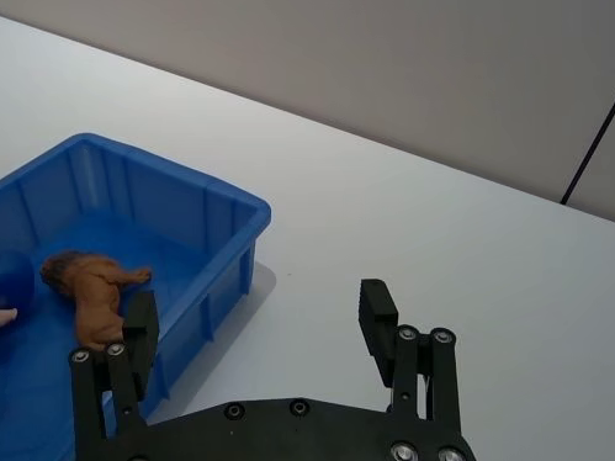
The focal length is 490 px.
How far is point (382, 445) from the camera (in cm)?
10.7
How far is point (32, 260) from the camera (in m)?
0.366
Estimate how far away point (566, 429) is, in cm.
28.1
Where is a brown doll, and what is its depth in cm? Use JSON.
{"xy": [91, 279], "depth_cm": 31.6}
